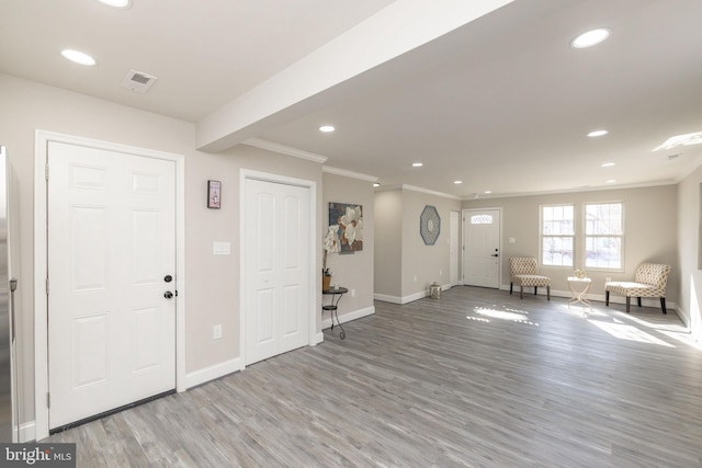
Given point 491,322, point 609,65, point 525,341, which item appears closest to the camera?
point 609,65

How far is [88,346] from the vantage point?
2336mm

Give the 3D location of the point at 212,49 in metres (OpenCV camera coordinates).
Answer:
(-0.78, -1.04, 1.73)

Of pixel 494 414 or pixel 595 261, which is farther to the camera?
pixel 595 261

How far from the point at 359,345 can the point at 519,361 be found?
6.10 ft

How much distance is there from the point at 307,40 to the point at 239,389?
112 inches

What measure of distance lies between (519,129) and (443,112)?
941mm

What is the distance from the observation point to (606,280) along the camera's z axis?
6.54 m

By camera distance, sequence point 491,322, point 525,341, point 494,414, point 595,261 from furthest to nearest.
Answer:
1. point 595,261
2. point 491,322
3. point 525,341
4. point 494,414

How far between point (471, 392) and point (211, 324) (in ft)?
8.28

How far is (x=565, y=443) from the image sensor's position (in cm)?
210

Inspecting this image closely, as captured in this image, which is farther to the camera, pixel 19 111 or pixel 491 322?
pixel 491 322

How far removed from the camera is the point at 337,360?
3.50 m

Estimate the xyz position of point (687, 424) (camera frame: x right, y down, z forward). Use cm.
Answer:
(253, 144, 231)

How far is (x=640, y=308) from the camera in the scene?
590 cm

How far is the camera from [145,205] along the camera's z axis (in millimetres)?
2592

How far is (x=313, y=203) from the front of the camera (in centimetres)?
394

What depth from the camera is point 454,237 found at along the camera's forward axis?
8.41 metres

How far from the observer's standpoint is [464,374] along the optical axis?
3156 mm

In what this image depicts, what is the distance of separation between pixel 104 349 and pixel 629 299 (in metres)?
7.74

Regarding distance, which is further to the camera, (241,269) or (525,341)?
(525,341)

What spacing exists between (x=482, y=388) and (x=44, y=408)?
345 centimetres

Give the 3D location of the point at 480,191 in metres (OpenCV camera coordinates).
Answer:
(3.06, -1.01, 7.21)
